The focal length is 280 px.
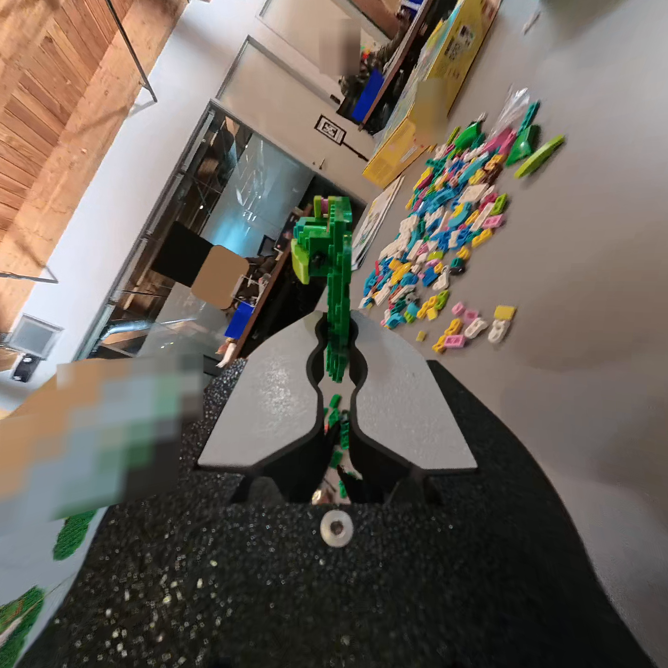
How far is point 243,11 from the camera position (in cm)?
345.8

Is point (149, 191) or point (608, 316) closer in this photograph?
point (608, 316)

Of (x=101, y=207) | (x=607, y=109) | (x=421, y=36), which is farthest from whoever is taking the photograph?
(x=101, y=207)

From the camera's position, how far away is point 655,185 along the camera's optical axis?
0.131 meters

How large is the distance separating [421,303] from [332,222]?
18.9 centimetres

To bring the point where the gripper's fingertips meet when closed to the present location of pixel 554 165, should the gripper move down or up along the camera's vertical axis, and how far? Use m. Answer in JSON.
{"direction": "up", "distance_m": 0.108}

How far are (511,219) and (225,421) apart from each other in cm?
23.8

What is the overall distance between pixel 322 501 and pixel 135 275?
14.320 ft

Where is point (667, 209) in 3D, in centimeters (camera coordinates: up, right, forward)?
(5.4, 14.6, 12.3)

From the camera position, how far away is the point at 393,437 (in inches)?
2.74

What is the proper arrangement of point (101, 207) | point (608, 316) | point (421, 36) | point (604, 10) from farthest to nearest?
point (101, 207) → point (421, 36) → point (604, 10) → point (608, 316)

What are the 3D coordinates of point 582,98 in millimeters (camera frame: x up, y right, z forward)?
(169, 178, 200)

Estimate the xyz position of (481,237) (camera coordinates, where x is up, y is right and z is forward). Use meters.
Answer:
(0.078, 0.119, 0.226)

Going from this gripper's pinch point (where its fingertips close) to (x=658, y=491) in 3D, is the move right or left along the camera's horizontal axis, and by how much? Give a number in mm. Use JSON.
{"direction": "right", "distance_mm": 103}

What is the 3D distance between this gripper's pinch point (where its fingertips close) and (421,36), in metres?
2.795

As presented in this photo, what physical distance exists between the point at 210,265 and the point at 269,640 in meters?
1.804

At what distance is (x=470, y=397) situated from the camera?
0.081 metres

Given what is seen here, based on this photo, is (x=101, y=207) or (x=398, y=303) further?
(x=101, y=207)

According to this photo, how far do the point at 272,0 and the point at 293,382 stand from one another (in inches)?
219.19

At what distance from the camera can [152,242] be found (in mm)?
3583

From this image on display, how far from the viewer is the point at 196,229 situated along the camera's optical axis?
3.771 m

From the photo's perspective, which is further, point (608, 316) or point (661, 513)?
point (608, 316)

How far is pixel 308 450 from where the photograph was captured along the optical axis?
0.229ft

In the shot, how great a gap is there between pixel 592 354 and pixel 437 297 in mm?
128

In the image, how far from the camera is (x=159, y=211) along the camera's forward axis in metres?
3.516

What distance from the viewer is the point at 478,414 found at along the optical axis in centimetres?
7.6

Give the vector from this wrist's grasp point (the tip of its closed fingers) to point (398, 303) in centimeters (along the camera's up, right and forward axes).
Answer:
(2.3, 6.9, 15.5)
